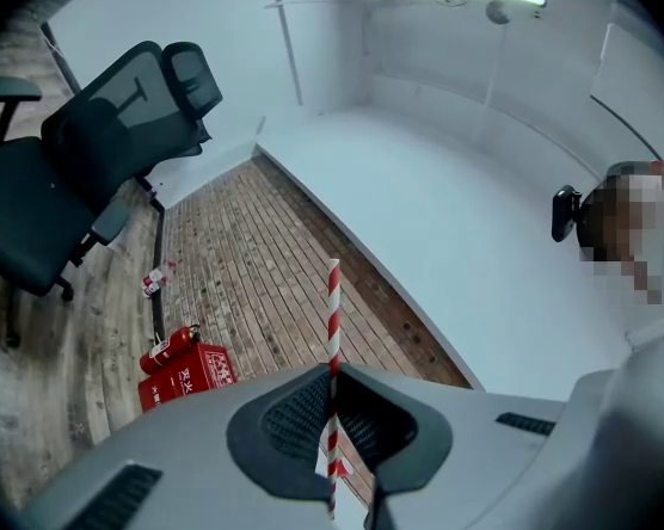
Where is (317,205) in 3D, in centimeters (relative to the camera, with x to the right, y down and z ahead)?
(-11.6, -46.4, 138.3)

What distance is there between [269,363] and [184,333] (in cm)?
52.4

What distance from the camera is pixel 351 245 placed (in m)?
1.145

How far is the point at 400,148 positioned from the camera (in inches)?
58.40

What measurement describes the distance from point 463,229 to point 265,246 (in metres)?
1.293

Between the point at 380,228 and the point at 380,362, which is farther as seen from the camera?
the point at 380,228

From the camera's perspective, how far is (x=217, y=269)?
119.0cm

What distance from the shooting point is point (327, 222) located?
1.276 metres

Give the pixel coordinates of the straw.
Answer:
(334, 318)

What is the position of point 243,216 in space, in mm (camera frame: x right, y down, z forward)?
(-767, -425, 1456)

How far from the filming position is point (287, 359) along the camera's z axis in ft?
2.710

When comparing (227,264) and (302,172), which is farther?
(302,172)

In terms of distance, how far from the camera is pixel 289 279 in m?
1.068

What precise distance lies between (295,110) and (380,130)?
119.3 cm

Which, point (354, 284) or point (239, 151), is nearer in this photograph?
point (354, 284)

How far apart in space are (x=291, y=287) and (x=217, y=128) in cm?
218.6

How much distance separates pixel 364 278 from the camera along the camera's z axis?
3.328 feet

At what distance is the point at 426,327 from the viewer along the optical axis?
2.722 feet
